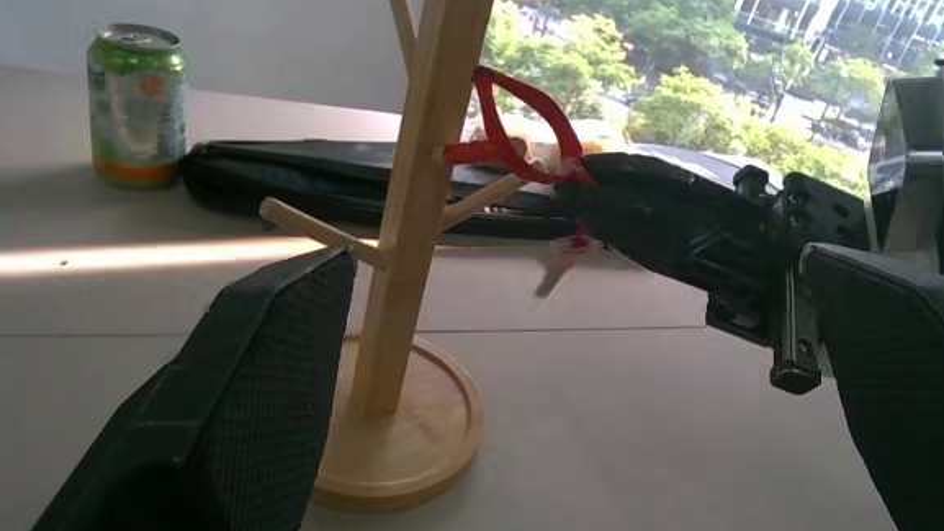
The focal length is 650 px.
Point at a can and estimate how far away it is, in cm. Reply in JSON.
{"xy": [136, 105], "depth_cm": 44.3}
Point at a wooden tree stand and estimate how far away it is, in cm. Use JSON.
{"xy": [429, 154], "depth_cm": 24.2}
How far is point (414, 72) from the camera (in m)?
0.237
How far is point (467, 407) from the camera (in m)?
0.337
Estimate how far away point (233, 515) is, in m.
0.063
